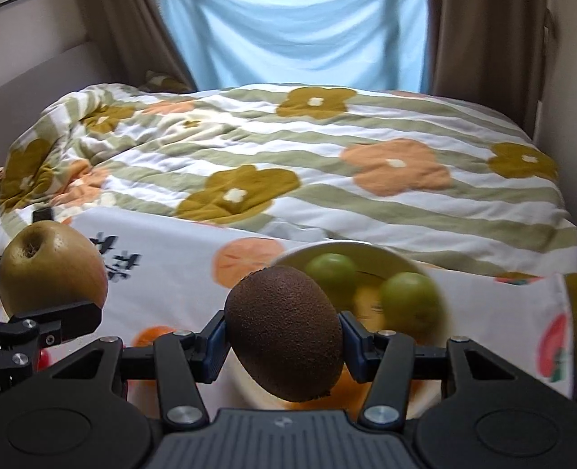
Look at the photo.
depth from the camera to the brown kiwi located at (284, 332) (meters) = 0.115
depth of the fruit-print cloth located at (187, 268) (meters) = 0.391
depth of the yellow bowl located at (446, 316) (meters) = 0.268
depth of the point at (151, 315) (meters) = 0.344
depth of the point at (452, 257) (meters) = 0.582
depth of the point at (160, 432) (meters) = 0.054
